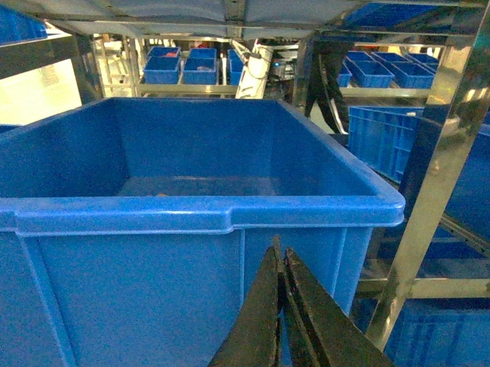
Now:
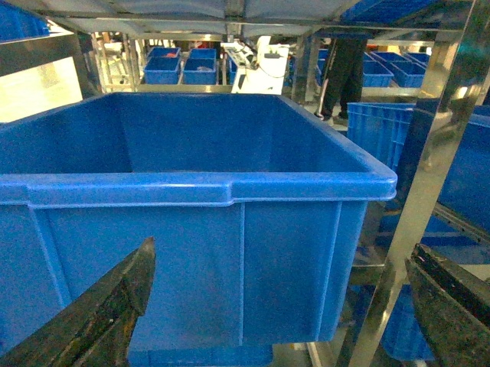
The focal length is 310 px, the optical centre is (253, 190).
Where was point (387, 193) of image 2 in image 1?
[394, 219]
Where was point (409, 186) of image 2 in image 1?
[414, 202]
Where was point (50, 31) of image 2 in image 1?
[47, 33]
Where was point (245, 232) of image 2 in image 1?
[245, 259]
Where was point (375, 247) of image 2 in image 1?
[378, 260]
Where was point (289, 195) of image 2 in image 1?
[292, 222]
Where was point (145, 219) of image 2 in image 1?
[141, 246]
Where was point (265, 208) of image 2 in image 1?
[266, 234]
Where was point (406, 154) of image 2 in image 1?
[411, 168]
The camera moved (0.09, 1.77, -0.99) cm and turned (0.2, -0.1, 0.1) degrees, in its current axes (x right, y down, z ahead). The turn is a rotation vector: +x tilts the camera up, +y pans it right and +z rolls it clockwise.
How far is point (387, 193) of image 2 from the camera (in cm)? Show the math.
Match in image 1: (394, 219)
Lens distortion: small
Without the rotation = (394, 219) rotated by (-0.2, 0.1, -0.1) degrees = (395, 220)
Disparity in y = 220 - 193 = 27 px
Pixels from centre = 220 - 190 = 30 px
Depth = (focal length · move down - pixels from centre · move ahead) / disparity = (310 · 1.77 - 30 · (-0.99)) / 27 = (548.7 - (-29.7)) / 27 = 578.4 / 27 = 21.4 cm
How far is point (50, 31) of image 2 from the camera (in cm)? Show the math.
Match in image 1: (47, 33)
Lens distortion: small
Without the rotation = (47, 33) rotated by (-0.2, 0.1, -0.1) degrees = (48, 35)
Disparity in y = 35 - 31 = 4 px, too small to triangulate
Estimated depth ≈ 79.6 cm
